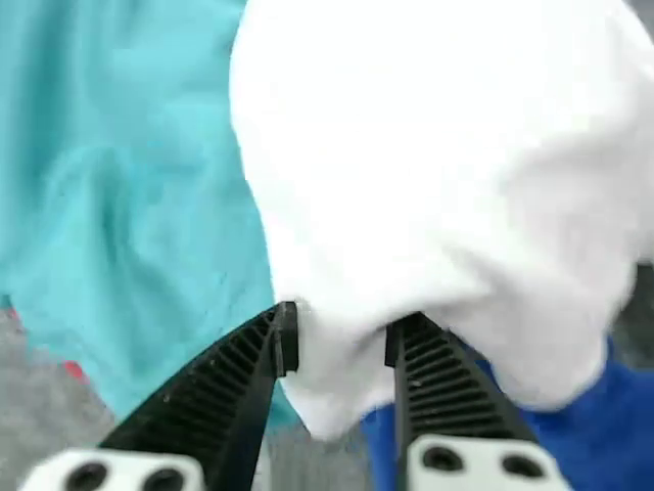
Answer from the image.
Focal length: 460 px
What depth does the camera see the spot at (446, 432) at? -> Approx. 0.082 m
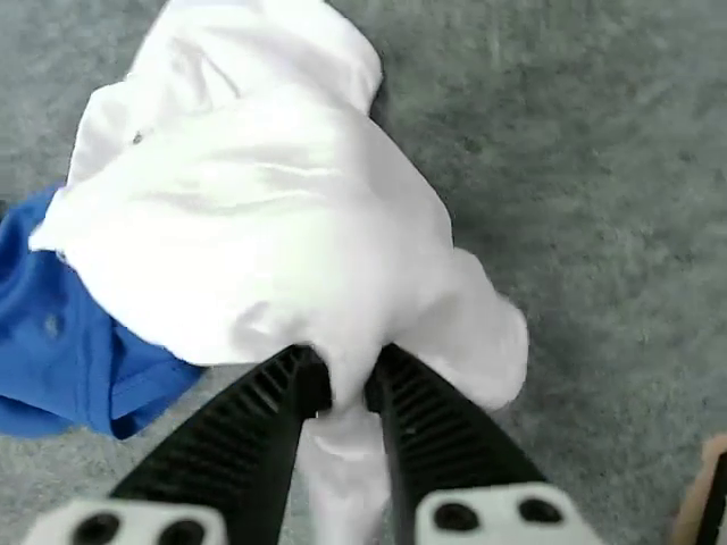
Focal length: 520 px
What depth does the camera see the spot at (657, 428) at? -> Approx. 0.258 m
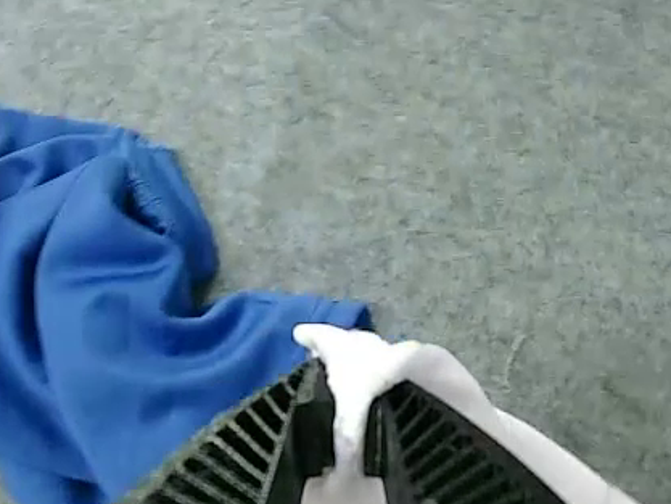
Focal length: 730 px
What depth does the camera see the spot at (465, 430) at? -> Approx. 0.109 m
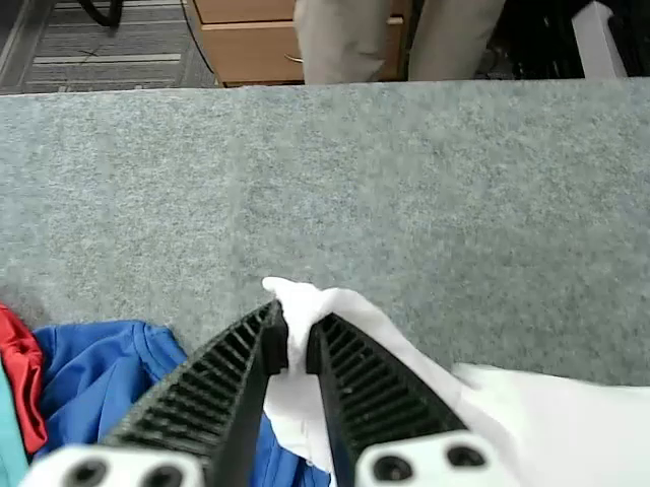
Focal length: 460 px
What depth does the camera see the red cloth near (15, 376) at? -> Approx. 0.300 m
